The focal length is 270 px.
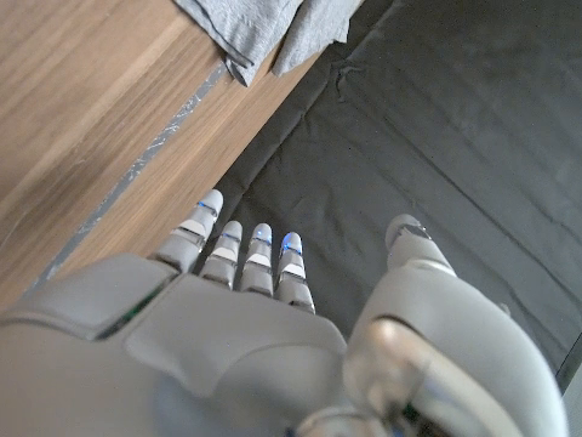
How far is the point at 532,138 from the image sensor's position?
628 mm

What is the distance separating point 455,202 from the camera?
58.1cm

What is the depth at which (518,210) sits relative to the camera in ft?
1.97

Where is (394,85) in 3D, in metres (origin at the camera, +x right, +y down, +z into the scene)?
(0.225, -0.268, 0.602)

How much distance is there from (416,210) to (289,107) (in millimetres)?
331

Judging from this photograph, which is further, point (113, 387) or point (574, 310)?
point (574, 310)

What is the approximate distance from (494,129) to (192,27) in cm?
67.8

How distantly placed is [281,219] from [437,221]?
12.78 inches

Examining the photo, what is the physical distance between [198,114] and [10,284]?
0.662 feet

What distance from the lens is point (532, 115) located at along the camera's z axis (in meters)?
0.64

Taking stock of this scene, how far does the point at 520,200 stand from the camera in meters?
0.60

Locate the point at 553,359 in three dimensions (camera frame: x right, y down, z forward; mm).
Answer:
(549, 274, 574)

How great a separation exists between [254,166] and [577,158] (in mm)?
737

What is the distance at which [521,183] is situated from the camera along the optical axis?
610mm

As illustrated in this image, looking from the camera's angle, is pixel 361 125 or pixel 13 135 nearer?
pixel 13 135

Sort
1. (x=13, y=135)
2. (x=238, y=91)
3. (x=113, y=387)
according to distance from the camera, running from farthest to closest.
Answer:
(x=238, y=91)
(x=13, y=135)
(x=113, y=387)

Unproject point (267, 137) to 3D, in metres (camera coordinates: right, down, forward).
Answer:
(-0.050, -0.152, 0.552)

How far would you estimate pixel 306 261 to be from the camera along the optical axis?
1.708 ft

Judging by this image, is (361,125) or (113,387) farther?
(361,125)

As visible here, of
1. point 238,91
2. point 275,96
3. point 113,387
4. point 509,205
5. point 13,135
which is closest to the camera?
point 113,387

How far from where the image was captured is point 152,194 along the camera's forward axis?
30.3 centimetres

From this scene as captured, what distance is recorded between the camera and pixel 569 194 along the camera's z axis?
623 mm

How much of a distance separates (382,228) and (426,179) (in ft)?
0.47
